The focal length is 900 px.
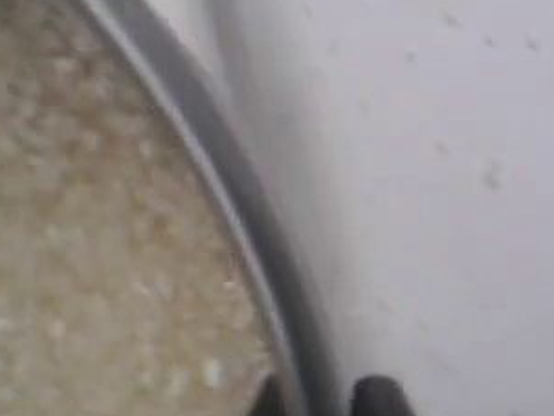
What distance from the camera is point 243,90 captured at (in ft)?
0.690

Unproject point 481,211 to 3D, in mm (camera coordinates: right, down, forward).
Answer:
(45, 1, 195)

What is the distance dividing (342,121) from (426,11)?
3.0 centimetres

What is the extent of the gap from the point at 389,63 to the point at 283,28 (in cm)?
2.6

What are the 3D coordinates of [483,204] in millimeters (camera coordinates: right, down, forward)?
(45, -1, 195)

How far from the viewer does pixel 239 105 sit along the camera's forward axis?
0.211 metres

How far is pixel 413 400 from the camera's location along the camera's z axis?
197 millimetres

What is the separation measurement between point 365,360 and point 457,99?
6.1 cm

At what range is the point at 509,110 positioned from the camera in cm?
19.5

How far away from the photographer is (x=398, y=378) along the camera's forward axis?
198 mm

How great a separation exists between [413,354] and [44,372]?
8.5 centimetres

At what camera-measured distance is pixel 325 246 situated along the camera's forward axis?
0.203m

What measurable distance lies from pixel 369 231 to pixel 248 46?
0.051 metres

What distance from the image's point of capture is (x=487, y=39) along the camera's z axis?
198 millimetres

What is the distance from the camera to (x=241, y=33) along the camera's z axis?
0.211 metres

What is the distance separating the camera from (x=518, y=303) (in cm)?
19.2

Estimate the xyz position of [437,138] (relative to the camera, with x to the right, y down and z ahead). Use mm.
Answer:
(35, -15, 199)
